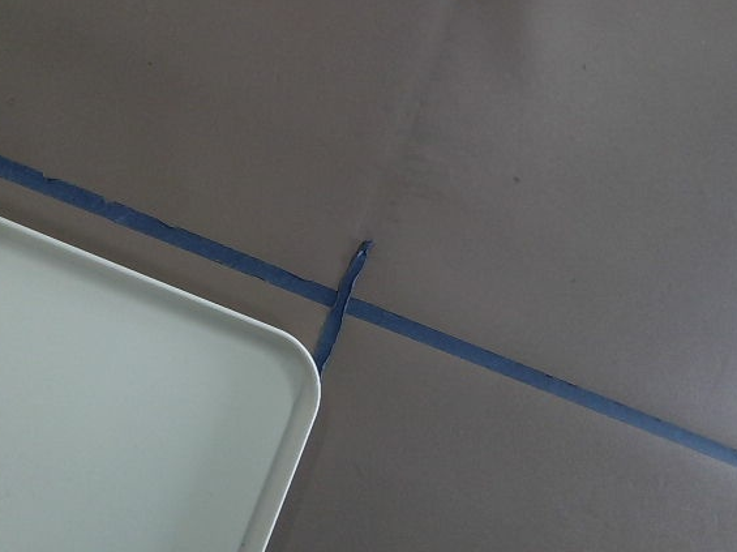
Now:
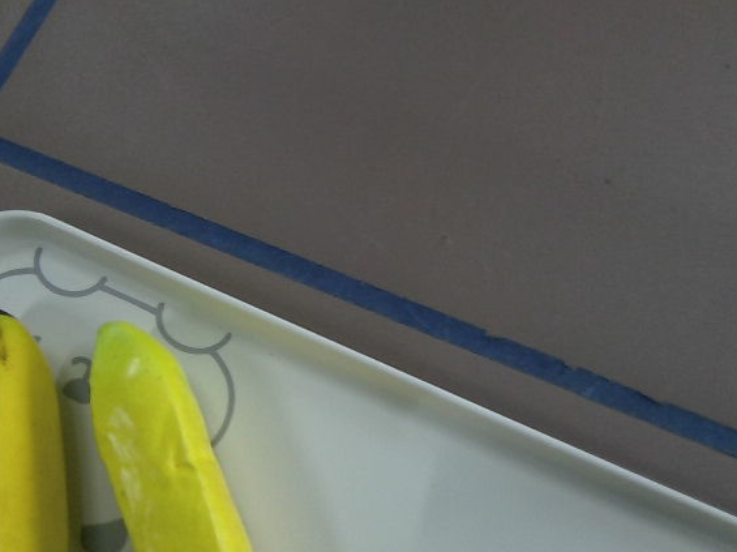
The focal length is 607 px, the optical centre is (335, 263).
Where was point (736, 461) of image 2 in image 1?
[221, 266]
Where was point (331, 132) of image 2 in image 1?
out of view
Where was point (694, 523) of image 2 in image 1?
[181, 305]
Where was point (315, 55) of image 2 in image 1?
out of view
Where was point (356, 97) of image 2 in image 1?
out of view
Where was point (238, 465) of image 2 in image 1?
out of view
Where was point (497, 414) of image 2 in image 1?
[42, 232]
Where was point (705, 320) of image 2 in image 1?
[213, 171]
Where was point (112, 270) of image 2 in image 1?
out of view
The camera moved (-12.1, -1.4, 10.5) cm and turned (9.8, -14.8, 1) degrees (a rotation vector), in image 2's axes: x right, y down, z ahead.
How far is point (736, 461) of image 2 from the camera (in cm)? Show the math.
Match in image 1: (221, 266)
Lens distortion: small
Corrected for the turn = (221, 266) rotated by (-9.8, 14.8, -1) degrees = (380, 371)
Shift in x = 380 - 736 = -356 px
Pixels from centre = 380 - 335 = 45 px
Depth = (focal length · move right - pixels from centre · move ahead) / shift = (607 · (-12.1) - 45 · 10.5) / (-356) = (-7344.7 - 472.5) / (-356) = -7817.2 / (-356) = 22.0 cm
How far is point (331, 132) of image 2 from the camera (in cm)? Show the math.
Match in image 1: out of view, so can't triangulate
Depth ≈ 25.5 cm
